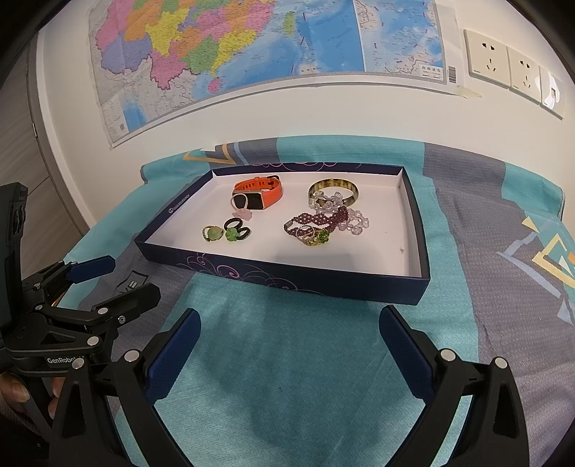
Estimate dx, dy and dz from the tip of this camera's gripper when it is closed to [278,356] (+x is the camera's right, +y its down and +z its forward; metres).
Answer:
(-0.008, 0.036, 0.005)

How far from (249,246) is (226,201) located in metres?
0.115

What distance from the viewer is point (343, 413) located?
0.324ft

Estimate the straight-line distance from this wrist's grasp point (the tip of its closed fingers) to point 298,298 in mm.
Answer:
38

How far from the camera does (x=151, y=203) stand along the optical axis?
370mm

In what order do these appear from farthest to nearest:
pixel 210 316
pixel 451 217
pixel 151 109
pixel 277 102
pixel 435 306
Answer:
pixel 151 109, pixel 277 102, pixel 451 217, pixel 210 316, pixel 435 306

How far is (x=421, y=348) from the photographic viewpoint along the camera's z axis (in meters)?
0.068

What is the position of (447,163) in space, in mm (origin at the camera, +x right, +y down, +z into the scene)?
(258, -138, 271)

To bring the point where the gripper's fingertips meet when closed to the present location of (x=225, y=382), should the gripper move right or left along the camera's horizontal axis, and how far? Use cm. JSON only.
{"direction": "left", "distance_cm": 4.3}

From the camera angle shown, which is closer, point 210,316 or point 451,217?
point 210,316

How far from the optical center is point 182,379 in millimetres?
126

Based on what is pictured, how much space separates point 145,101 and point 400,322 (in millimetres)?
649

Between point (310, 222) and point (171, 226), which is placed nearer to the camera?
point (310, 222)

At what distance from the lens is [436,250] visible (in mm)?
174

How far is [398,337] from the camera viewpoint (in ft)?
0.281

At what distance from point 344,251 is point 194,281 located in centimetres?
14.5

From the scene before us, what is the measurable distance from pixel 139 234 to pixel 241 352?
19.3 centimetres

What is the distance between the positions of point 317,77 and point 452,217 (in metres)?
0.288

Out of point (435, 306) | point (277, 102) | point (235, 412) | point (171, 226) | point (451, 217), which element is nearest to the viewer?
point (235, 412)

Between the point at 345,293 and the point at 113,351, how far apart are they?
21.9 centimetres

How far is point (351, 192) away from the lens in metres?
0.265

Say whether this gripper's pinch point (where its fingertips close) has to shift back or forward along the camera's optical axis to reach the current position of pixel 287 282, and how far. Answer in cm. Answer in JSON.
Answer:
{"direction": "forward", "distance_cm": 3.6}

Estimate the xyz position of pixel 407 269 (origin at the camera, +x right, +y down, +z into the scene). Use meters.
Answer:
(0.100, 0.018, 0.166)

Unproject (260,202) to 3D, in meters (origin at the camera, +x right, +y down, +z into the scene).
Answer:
(-0.034, -0.056, 0.259)

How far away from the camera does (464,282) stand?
0.142 meters

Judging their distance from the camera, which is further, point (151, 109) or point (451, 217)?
point (151, 109)

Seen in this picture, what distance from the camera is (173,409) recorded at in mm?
108
